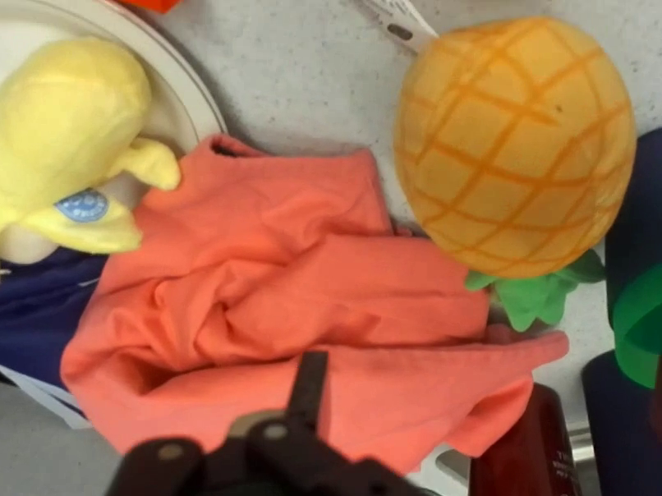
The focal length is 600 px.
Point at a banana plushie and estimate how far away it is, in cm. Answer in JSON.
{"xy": [48, 140], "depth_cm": 21.9}
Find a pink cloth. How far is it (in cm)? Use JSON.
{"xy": [271, 273], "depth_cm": 30.3}
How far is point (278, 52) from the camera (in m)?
0.249
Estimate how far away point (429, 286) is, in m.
0.311
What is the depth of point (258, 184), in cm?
27.6
